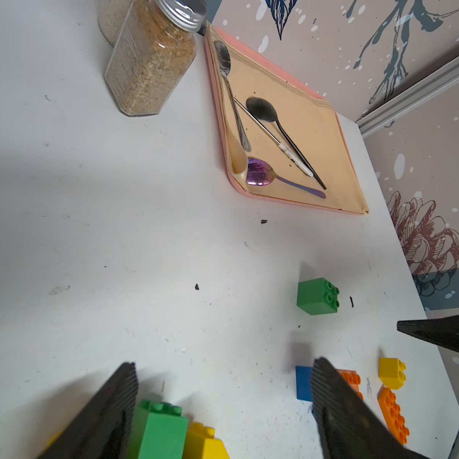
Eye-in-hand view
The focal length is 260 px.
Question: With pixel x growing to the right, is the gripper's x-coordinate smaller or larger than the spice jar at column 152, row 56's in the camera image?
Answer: larger

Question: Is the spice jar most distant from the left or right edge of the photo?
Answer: right

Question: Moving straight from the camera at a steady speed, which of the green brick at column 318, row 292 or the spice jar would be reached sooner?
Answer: the spice jar

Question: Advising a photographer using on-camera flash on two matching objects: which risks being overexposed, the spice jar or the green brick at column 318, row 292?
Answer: the spice jar

